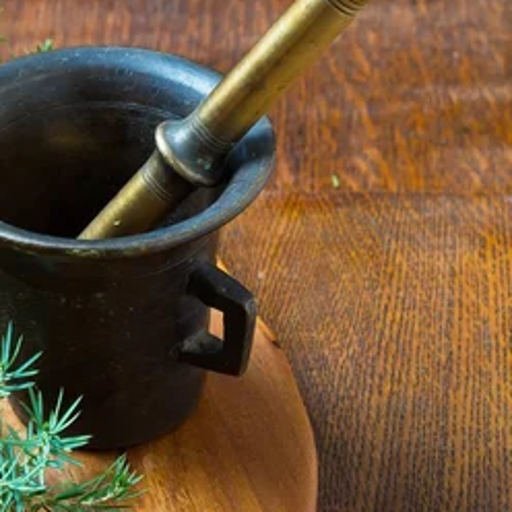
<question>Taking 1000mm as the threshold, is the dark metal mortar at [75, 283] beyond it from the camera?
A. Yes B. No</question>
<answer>B</answer>
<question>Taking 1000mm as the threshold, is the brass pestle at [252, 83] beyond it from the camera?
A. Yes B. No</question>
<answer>B</answer>
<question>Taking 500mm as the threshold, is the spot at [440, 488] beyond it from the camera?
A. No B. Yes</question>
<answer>B</answer>
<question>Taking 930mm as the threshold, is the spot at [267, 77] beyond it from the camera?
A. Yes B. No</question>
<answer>B</answer>
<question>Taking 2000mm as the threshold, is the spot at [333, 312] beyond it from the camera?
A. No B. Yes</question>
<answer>A</answer>
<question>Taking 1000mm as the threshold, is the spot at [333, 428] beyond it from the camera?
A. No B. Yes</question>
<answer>A</answer>
